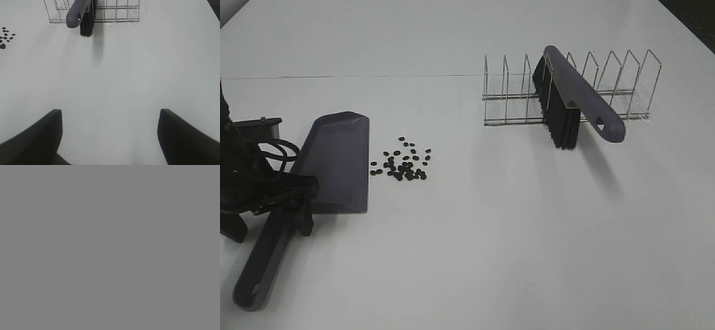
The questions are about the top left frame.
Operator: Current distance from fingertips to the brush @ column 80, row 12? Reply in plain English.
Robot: The brush @ column 80, row 12 sits 31.4 centimeters from the gripper's fingertips.
